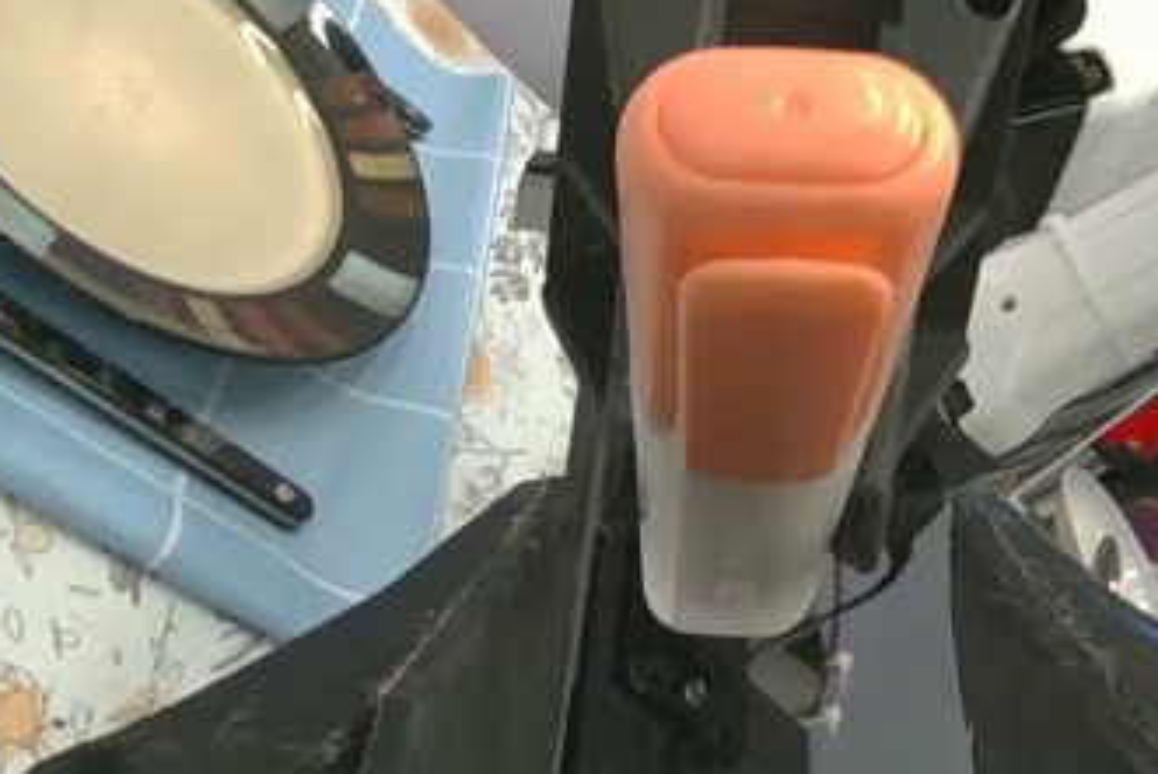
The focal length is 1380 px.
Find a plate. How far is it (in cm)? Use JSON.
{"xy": [92, 50], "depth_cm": 44.4}
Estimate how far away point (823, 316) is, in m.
0.096
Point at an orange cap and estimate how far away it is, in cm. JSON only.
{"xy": [785, 173], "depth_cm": 8.9}
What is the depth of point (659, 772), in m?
0.505
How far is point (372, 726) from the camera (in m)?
0.081
